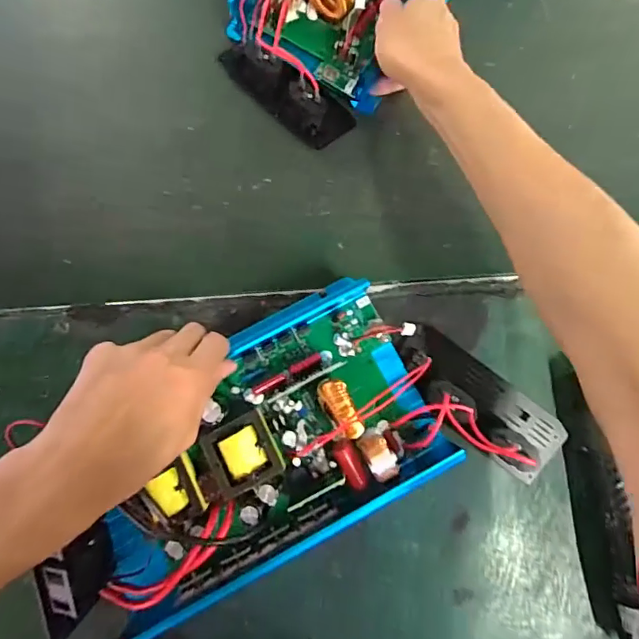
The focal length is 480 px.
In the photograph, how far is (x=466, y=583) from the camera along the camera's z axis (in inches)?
15.67

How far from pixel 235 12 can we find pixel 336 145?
0.492 ft

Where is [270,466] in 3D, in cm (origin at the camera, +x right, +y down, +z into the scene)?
(-3.5, 10.2, 35.4)

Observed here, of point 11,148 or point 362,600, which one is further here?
point 11,148

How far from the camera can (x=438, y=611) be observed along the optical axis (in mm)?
395

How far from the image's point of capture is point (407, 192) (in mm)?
450

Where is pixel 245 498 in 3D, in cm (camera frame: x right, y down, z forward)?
(-5.3, 12.5, 36.0)

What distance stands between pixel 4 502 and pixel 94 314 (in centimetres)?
19.3

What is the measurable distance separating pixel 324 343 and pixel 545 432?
18.9 cm

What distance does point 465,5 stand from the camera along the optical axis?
104.0 centimetres

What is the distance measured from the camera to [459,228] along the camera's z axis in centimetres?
43.9

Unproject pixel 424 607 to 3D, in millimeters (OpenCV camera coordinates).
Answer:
(78, 212, 394)

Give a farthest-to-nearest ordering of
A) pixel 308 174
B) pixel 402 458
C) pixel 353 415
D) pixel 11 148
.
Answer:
pixel 11 148 → pixel 308 174 → pixel 402 458 → pixel 353 415

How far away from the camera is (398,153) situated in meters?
0.450

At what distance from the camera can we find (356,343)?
0.389 m

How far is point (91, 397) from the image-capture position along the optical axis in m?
0.273

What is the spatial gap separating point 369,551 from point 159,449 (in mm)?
198

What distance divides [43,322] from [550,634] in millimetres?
461

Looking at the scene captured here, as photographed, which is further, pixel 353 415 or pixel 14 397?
pixel 14 397

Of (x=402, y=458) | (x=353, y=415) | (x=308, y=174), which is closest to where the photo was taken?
(x=353, y=415)

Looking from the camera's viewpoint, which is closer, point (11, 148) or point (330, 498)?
point (330, 498)

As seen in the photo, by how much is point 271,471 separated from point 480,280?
9.25 inches

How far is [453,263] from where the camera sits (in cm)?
43.9
